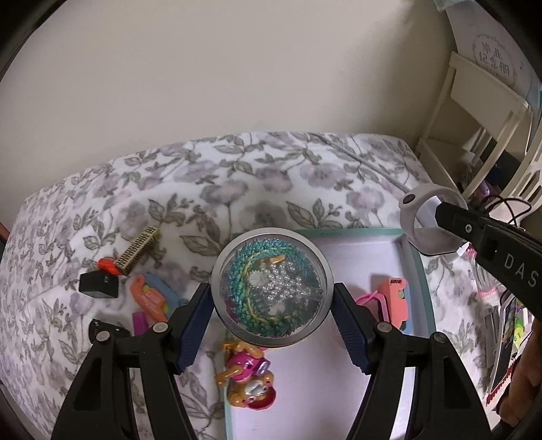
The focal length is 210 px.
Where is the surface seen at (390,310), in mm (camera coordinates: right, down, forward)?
(131, 85, 188)

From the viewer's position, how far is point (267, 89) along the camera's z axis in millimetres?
327

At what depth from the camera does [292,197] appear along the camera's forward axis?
0.30m

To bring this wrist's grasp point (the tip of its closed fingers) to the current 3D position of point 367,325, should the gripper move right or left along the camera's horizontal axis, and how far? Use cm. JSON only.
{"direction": "right", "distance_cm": 4.0}

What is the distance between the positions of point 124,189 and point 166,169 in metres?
0.09

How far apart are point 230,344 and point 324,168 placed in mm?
289

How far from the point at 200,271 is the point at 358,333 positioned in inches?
8.19

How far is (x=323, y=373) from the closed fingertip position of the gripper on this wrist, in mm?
134

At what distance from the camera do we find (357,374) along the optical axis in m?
0.17

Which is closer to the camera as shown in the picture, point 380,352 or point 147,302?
point 380,352

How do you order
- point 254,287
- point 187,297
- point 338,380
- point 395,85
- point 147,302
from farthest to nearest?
point 395,85, point 187,297, point 147,302, point 338,380, point 254,287

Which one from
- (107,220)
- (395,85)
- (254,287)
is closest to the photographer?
(254,287)

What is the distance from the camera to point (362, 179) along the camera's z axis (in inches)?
12.51

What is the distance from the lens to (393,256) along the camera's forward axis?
0.803 feet

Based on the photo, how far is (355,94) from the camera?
33.8cm

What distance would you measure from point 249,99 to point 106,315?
0.43 meters

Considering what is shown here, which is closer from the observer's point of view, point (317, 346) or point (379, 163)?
point (317, 346)

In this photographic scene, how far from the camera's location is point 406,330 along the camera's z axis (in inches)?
6.93

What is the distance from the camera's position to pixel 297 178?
314mm

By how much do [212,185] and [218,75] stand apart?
21.4cm

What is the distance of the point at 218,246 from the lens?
0.843 ft

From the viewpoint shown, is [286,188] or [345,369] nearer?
[345,369]

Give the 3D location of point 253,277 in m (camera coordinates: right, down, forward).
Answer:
(-0.009, 0.024, 0.111)

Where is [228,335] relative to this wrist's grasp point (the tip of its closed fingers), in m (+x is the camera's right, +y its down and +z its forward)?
(-0.045, 0.076, 0.071)

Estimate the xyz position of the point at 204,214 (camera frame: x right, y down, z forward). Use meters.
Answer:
(-0.092, -0.026, 0.282)

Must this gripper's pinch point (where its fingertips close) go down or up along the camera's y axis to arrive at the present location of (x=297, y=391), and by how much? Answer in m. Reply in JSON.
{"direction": "down", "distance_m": 0.128}

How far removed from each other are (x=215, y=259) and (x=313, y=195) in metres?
0.17
